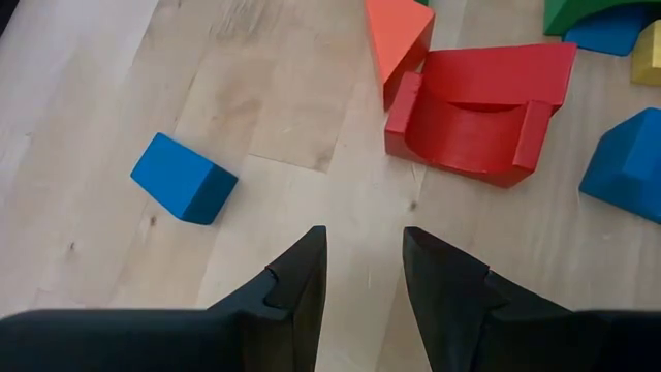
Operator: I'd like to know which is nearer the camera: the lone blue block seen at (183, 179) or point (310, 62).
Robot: lone blue block seen at (183, 179)
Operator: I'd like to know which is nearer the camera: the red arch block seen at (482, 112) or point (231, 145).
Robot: red arch block seen at (482, 112)
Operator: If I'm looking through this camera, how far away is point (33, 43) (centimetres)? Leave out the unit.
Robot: 22.2
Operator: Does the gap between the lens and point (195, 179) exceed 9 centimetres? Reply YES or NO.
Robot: YES
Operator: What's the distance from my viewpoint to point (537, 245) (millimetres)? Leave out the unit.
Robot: 146
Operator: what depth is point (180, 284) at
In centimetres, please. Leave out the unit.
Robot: 16.9
